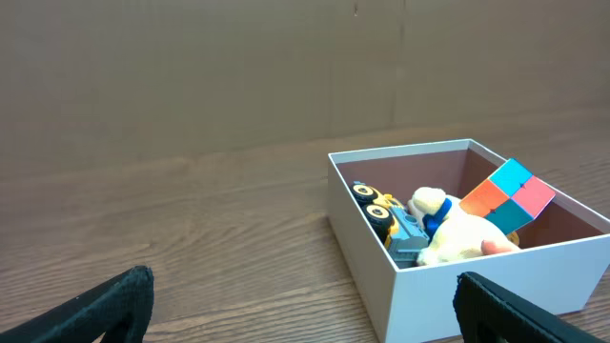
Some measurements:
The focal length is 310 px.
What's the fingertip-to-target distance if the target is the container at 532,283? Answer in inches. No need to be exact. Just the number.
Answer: 9
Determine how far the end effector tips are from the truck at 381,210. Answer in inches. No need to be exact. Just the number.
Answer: 9
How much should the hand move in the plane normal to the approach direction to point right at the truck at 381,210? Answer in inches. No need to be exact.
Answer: right: 3 and down: 4
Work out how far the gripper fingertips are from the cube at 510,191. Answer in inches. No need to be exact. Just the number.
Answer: 10
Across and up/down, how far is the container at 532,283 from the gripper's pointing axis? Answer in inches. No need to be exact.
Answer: right: 7 and down: 4
